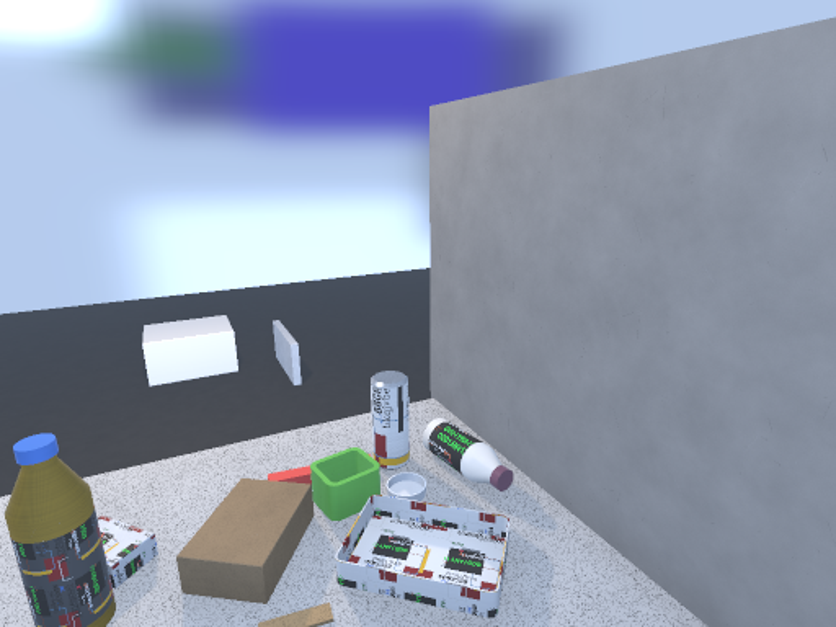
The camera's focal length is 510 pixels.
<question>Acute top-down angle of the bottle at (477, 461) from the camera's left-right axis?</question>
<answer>~55 deg.</answer>
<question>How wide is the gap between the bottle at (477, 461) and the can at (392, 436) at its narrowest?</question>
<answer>~0.9 inches.</answer>
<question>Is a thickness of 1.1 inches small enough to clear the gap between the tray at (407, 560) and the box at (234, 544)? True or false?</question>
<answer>True.</answer>
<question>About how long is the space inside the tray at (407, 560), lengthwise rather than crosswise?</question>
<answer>~6.5 inches.</answer>
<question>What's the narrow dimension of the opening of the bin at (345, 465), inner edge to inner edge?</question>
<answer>~2.0 inches.</answer>
